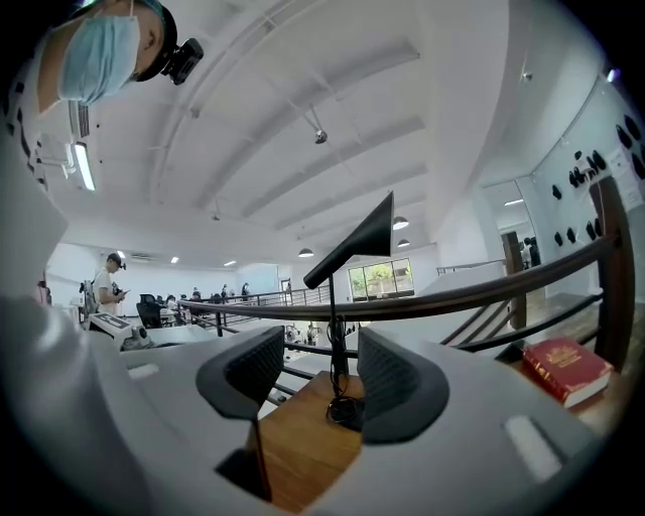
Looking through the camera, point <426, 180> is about 3.80 m away.
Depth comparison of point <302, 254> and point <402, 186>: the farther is point <302, 254>.
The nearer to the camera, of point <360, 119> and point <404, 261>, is point <360, 119>.
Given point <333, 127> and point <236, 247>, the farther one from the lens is point <236, 247>.
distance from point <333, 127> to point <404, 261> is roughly 5.87 m
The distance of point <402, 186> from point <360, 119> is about 2.62 m.
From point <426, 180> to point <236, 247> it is 6.69 m.
